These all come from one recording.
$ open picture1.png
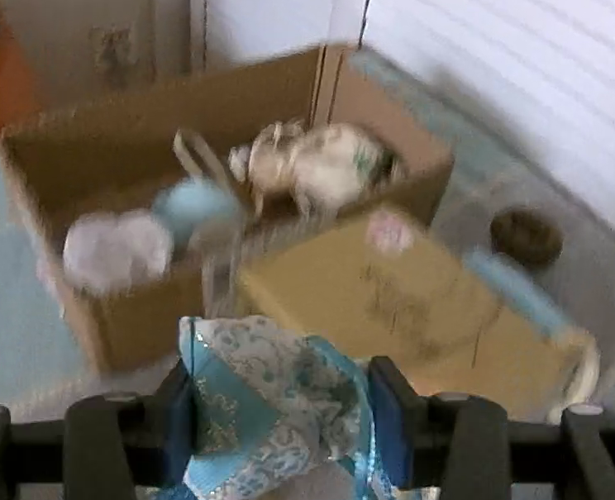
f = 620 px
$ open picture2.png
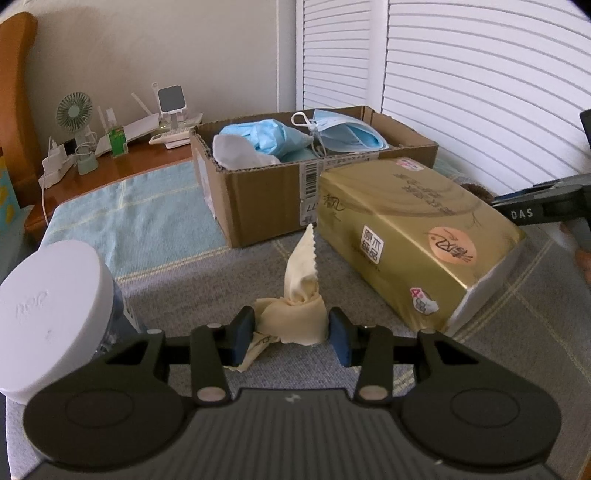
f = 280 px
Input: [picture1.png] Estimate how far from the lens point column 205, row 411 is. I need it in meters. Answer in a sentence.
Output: The camera sees point column 205, row 411 at a depth of 0.121 m.
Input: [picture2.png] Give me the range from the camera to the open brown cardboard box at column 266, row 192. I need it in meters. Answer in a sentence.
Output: From the lens, the open brown cardboard box at column 266, row 192 is about 0.190 m away.
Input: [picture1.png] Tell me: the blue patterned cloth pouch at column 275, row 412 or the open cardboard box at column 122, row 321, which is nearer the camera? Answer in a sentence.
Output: When the blue patterned cloth pouch at column 275, row 412 and the open cardboard box at column 122, row 321 are compared by distance to the camera, the closer is the blue patterned cloth pouch.
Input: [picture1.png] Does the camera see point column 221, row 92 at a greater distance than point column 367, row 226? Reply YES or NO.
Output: YES
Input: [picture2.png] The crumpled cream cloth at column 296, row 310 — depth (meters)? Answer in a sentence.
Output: The z-distance from the camera to the crumpled cream cloth at column 296, row 310 is 0.136 m.
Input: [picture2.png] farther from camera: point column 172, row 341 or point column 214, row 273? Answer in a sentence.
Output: From the camera's viewpoint, the farther of point column 172, row 341 and point column 214, row 273 is point column 214, row 273.
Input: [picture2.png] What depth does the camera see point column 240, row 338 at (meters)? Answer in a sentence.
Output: Point column 240, row 338 has a depth from the camera of 0.104 m.
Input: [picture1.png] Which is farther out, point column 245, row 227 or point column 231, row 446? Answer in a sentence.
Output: In terms of distance to the camera, between point column 245, row 227 and point column 231, row 446 the larger belongs to point column 245, row 227.
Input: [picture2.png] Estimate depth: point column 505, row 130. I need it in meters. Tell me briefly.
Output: Point column 505, row 130 is at a depth of 0.262 m.
